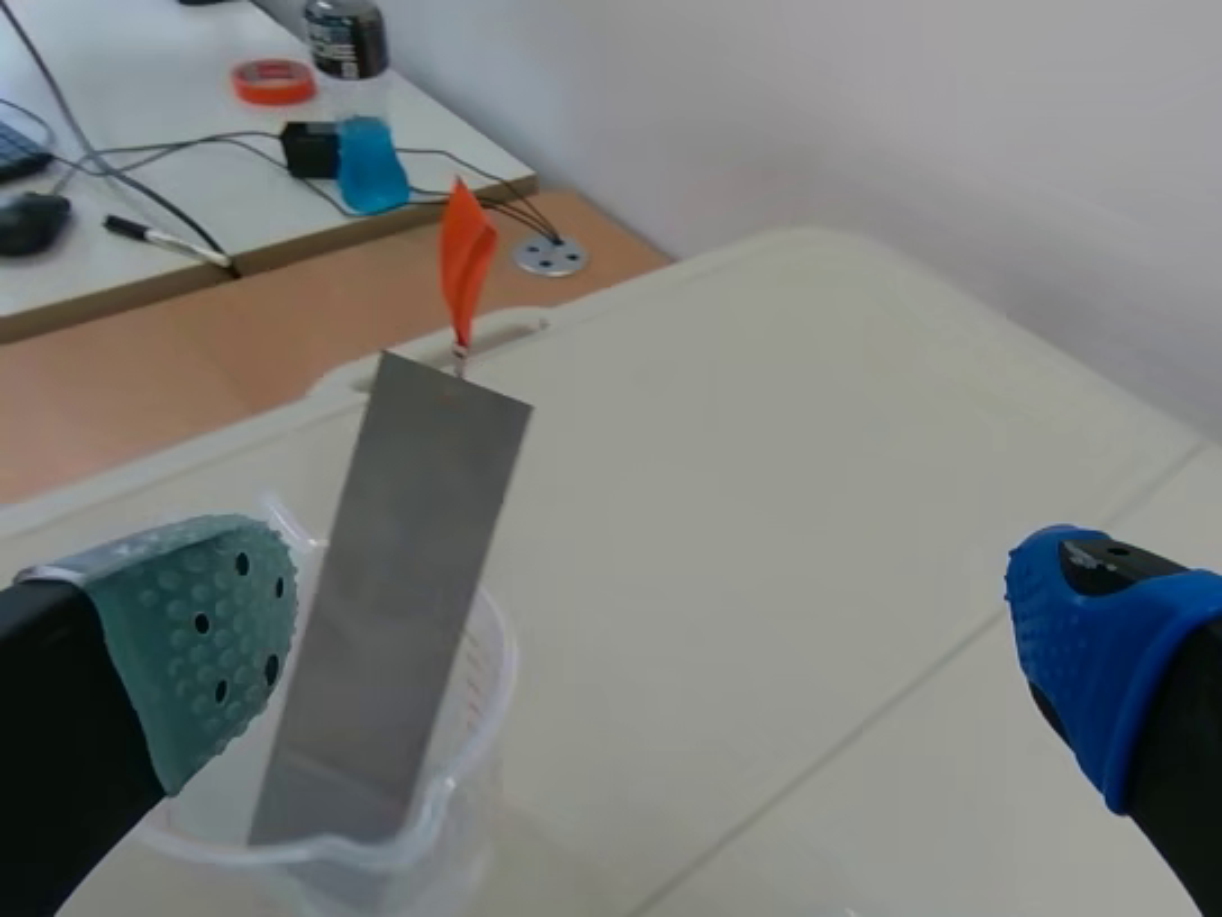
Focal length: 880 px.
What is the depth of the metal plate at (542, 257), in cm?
90.4
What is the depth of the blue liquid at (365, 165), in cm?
88.0
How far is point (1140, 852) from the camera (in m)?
0.299
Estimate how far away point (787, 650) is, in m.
0.340
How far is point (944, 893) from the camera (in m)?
0.282
